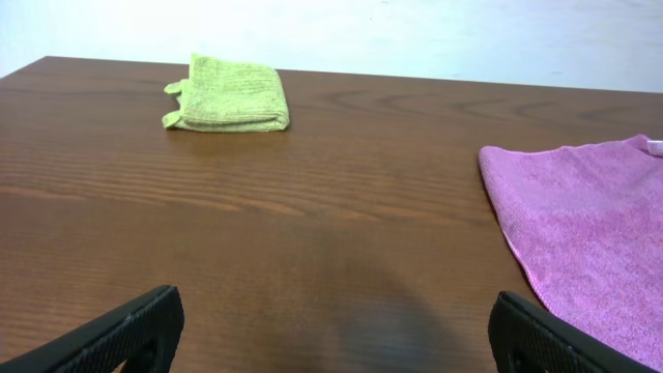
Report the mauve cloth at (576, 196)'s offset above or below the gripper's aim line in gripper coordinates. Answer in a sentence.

Shift 9.2cm down.

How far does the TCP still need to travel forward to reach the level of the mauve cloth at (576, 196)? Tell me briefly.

Something like 24.4cm.

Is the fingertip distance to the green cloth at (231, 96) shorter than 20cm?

no

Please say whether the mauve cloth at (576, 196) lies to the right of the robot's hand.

yes

